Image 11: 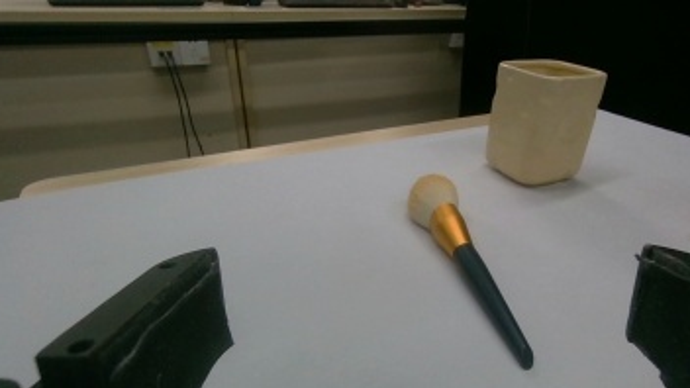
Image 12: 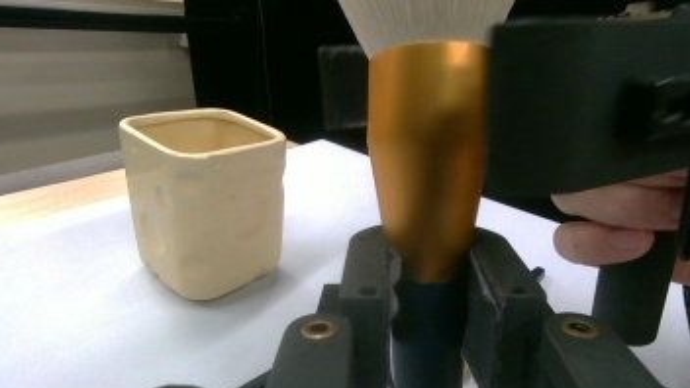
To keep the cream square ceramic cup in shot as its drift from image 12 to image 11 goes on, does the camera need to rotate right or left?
right

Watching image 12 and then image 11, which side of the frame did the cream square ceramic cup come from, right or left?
left

